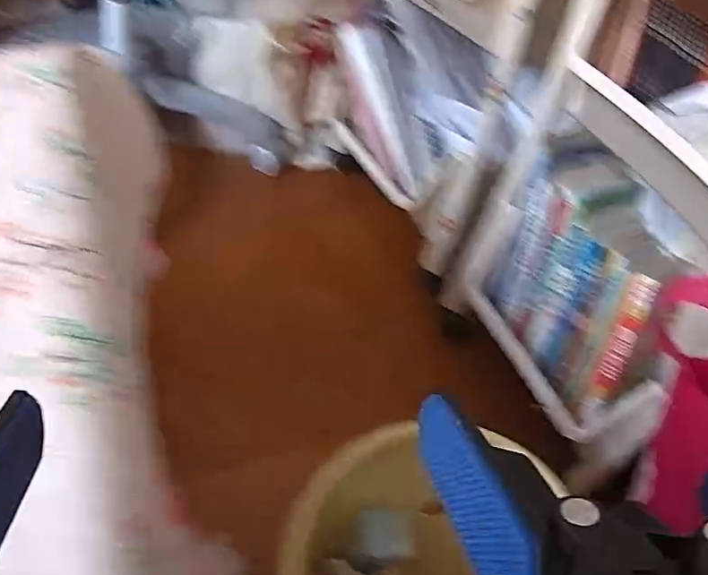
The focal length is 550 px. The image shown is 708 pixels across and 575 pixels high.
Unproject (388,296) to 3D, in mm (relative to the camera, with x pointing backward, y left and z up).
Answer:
(-830, -52, -13)

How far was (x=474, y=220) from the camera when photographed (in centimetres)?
75.6

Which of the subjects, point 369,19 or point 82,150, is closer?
point 82,150

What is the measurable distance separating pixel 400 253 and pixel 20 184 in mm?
720

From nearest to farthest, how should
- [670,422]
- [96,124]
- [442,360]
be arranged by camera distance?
[96,124]
[670,422]
[442,360]

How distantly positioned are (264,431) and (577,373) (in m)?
0.394

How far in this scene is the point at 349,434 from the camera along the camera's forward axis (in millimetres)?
661

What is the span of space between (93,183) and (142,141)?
118 mm

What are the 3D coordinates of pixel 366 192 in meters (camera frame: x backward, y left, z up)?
(-0.989, -0.026, 0.170)

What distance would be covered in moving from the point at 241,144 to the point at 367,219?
27.0cm

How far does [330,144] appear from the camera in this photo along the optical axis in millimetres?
968

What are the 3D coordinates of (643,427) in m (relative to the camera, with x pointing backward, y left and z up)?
(-0.514, -0.313, -0.147)

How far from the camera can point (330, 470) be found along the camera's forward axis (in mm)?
350

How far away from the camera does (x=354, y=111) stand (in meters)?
0.830

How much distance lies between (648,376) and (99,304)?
0.636 m

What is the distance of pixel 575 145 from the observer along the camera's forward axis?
662 millimetres

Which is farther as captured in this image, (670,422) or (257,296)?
(257,296)

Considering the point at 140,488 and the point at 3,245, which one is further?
the point at 3,245

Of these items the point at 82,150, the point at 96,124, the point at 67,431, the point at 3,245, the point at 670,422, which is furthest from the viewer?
the point at 670,422

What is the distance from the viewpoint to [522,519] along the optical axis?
0.079m

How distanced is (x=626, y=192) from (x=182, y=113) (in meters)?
0.752

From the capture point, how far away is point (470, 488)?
95 millimetres

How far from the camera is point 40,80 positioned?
10.67 inches
